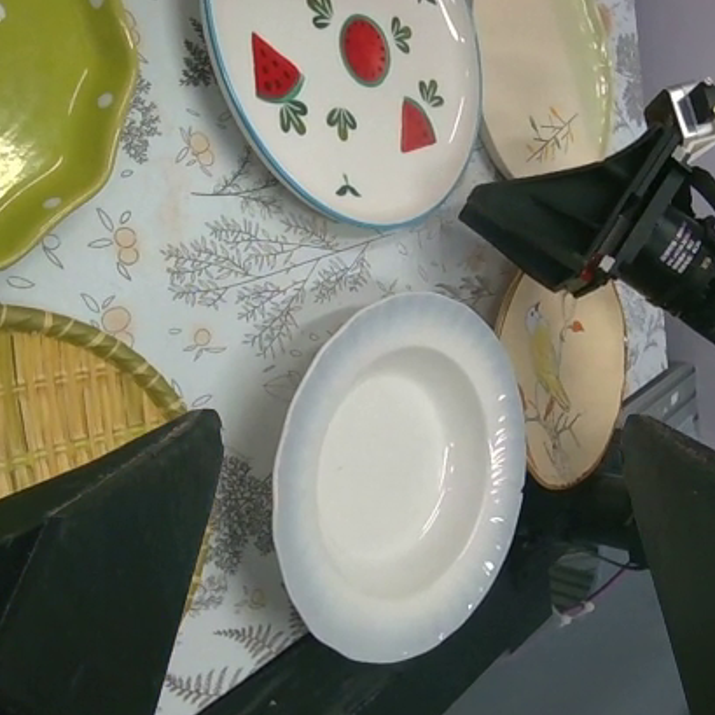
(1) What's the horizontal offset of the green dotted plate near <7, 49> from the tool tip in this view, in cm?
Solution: left by 15.9 centimetres
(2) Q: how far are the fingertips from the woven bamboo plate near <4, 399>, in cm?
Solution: 19.1 centimetres
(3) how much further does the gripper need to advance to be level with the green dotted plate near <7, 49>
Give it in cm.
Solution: 16.9 centimetres
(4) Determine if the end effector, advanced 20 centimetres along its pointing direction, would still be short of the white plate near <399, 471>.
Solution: no
